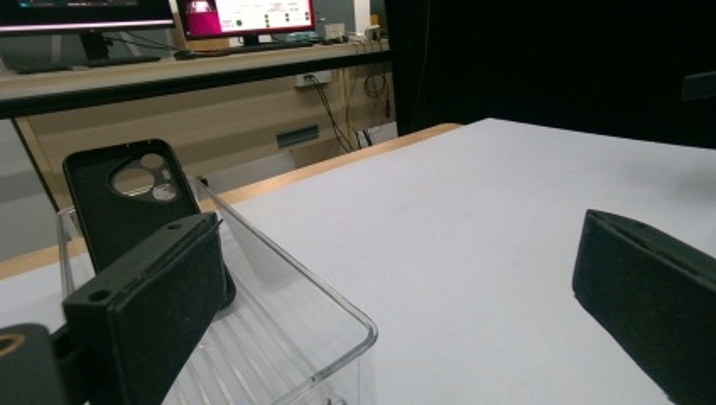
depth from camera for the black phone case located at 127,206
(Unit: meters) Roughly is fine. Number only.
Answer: 0.28
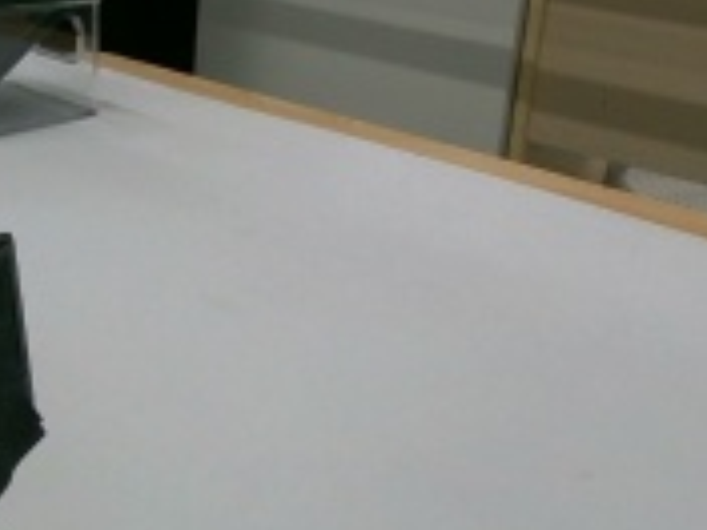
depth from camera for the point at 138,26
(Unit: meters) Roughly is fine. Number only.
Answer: 1.58
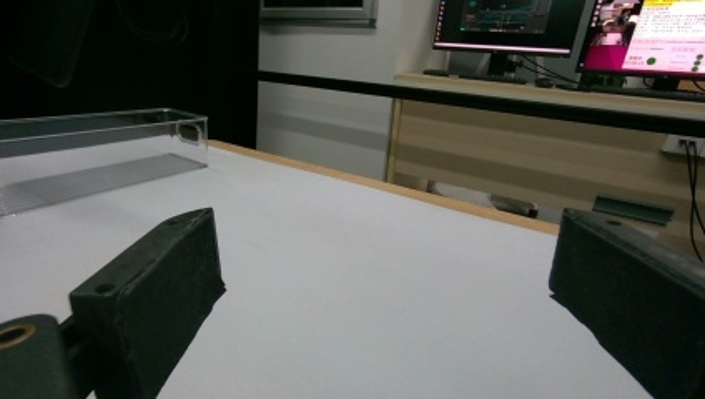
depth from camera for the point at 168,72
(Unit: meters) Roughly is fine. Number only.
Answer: 1.30
